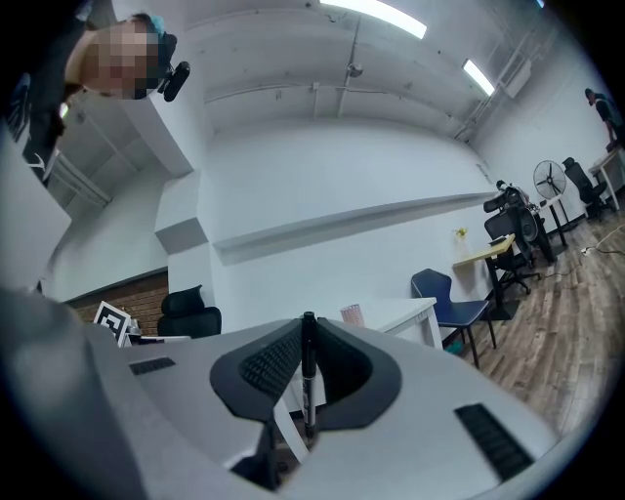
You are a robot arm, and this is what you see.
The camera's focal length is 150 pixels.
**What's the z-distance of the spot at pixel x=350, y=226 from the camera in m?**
approx. 1.3 m

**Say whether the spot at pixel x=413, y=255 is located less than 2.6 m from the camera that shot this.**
yes

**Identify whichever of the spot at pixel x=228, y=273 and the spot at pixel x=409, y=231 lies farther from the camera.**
the spot at pixel x=409, y=231

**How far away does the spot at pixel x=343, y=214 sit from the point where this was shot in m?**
approx. 1.2 m

